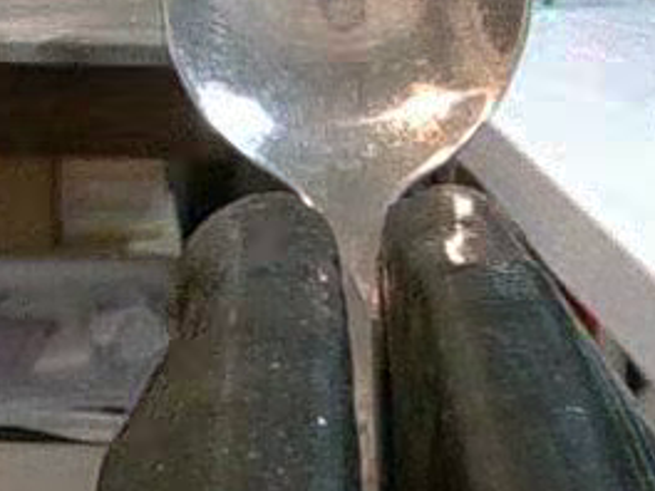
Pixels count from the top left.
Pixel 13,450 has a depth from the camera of 1.019m.
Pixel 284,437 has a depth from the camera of 0.063m.
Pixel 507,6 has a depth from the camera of 0.116m.
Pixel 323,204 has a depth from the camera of 0.109m.
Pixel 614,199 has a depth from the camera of 0.486m.
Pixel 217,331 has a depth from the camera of 0.072m.
